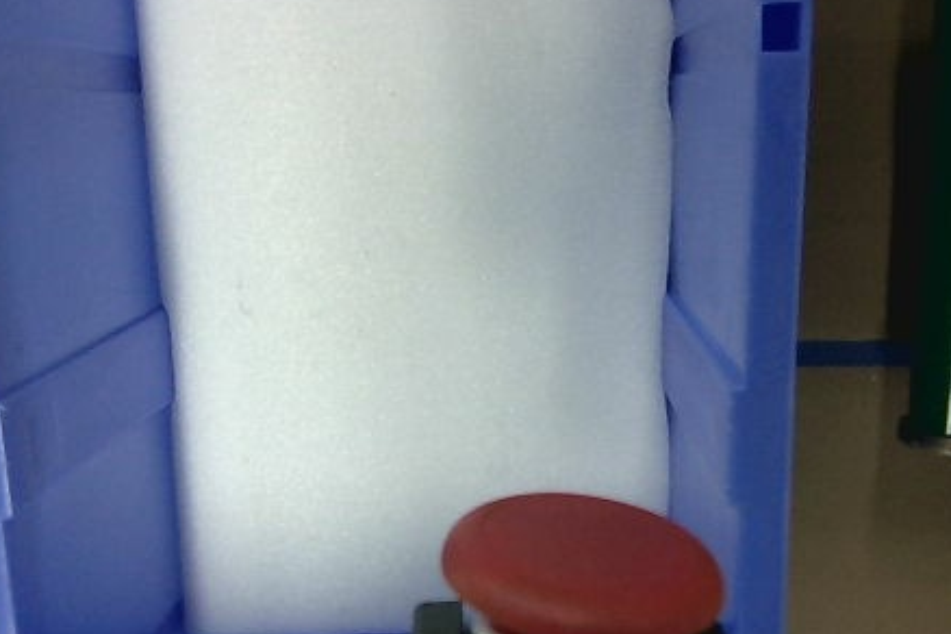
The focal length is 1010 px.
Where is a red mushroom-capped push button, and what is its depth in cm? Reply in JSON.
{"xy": [582, 578], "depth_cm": 12.4}
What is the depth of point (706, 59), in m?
0.275
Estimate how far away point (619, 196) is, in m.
0.331
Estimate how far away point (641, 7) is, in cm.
31.9
